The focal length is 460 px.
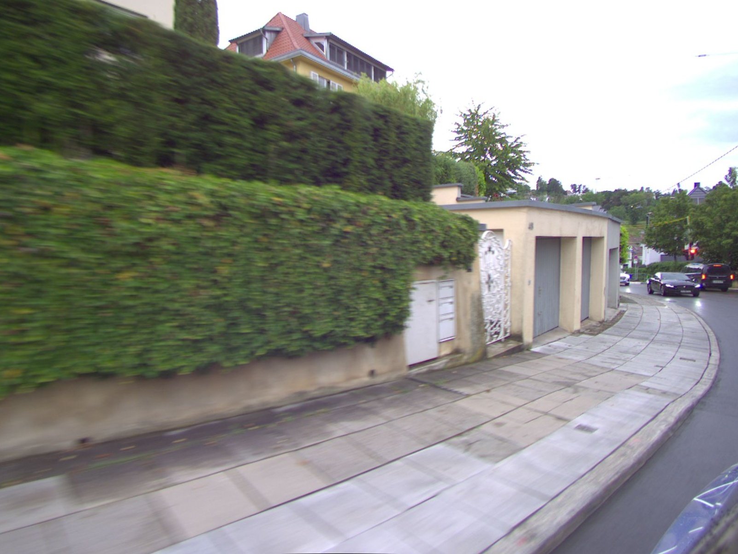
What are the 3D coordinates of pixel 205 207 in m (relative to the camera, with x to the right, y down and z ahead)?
(-1.33, -0.54, 3.63)

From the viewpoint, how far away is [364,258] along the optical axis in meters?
4.85

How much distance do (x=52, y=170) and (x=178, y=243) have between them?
94 cm

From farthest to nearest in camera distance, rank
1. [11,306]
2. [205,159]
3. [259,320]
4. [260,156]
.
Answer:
[260,156]
[205,159]
[259,320]
[11,306]

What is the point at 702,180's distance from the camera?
56.1 m

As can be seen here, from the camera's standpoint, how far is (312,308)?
173 inches

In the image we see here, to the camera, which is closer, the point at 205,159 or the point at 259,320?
the point at 259,320

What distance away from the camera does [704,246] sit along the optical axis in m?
47.9

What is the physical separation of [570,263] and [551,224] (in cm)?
266

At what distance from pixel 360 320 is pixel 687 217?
1962 inches

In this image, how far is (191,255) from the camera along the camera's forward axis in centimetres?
357

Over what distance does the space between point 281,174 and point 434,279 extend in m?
2.48

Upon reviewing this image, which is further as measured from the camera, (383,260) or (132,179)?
(383,260)

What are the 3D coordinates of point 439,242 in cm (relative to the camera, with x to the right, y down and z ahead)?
(91, -43, 598)

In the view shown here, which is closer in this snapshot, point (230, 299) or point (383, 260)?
point (230, 299)

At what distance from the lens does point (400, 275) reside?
5.23 m

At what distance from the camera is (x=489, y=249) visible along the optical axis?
308 inches

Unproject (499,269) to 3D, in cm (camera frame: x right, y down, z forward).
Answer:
(224, -13, 803)

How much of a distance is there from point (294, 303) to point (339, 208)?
1.04 m

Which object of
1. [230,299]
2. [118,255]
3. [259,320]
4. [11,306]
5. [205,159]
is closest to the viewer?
[11,306]

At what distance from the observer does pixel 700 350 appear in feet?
30.6

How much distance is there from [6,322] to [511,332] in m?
7.46

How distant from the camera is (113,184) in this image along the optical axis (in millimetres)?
3234
